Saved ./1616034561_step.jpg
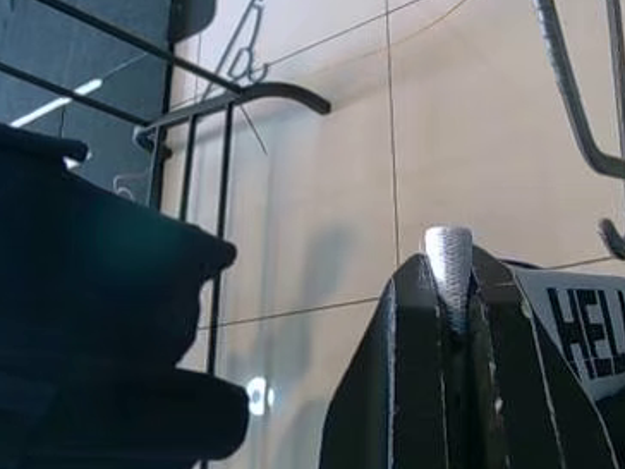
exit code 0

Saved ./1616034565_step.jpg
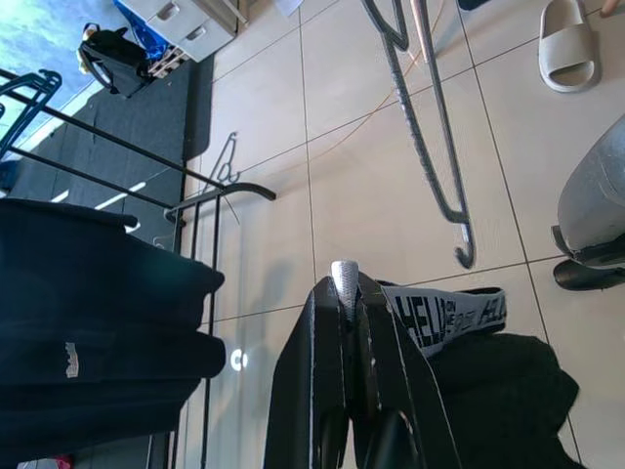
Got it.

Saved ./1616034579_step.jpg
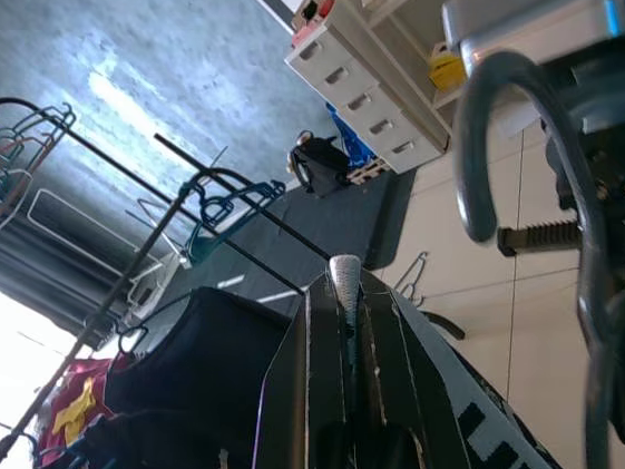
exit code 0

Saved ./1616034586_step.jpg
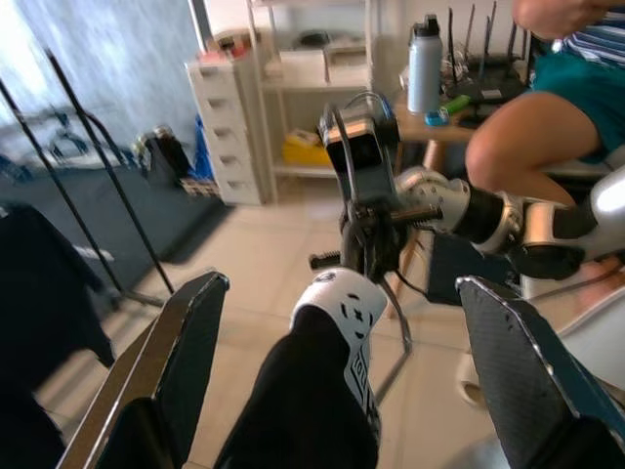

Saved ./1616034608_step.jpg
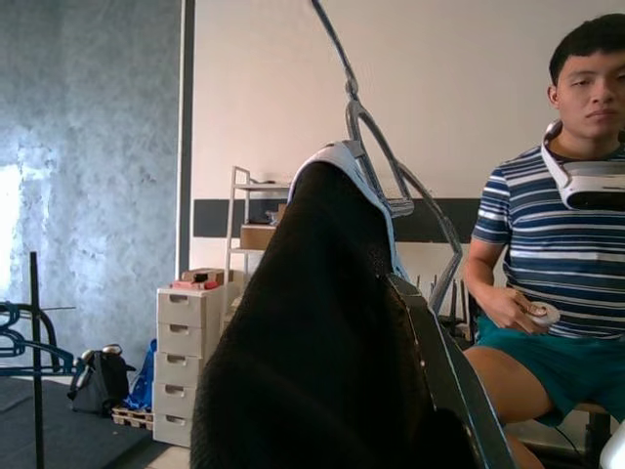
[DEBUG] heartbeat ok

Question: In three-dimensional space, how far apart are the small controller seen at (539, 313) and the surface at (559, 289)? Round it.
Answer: Straight-line distance, the small controller seen at (539, 313) to the surface at (559, 289): 7 inches.

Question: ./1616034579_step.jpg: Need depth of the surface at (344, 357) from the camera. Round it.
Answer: The estimated depth of the surface at (344, 357) from the camera is 3 inches.

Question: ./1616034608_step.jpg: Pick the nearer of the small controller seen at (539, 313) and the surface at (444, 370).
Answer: Comparing the small controller seen at (539, 313) with the surface at (444, 370), the nearer to the camera is the surface at (444, 370).

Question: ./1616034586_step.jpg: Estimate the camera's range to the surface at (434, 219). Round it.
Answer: From the lens, the surface at (434, 219) is about 15 inches away.

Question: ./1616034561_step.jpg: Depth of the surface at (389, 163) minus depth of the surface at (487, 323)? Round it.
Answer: The range offset of the surface at (389, 163) beyond the surface at (487, 323) is 43 inches.

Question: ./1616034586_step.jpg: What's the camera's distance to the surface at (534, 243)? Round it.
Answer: The estimated depth of the surface at (534, 243) from the camera is 16 inches.

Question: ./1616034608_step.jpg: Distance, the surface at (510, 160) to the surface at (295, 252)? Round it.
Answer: A straight line from the surface at (510, 160) to the surface at (295, 252) would be 47 inches long.

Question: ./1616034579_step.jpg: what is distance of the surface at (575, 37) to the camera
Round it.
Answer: In camera coordinates, the surface at (575, 37) has a depth of 5 inches.

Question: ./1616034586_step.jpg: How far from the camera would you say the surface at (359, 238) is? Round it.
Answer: Relative to the camera, the surface at (359, 238) sits at a depth of 14 inches.

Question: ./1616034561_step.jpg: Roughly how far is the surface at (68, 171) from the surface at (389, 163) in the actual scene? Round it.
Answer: The surface at (68, 171) and the surface at (389, 163) are 20 inches apart.

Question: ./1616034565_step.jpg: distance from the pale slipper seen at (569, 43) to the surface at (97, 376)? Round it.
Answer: The distance from the pale slipper seen at (569, 43) to the surface at (97, 376) is 48 inches.

